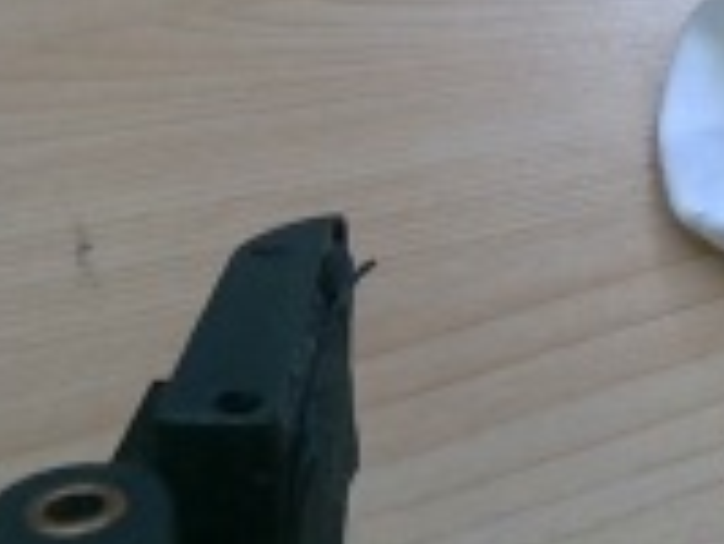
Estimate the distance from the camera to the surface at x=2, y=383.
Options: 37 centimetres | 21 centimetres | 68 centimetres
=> 21 centimetres
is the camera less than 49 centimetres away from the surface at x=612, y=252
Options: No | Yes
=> Yes
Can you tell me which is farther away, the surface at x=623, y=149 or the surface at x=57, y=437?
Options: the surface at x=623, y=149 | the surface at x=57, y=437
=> the surface at x=623, y=149
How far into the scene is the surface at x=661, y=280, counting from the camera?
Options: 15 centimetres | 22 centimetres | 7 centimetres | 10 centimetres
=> 22 centimetres
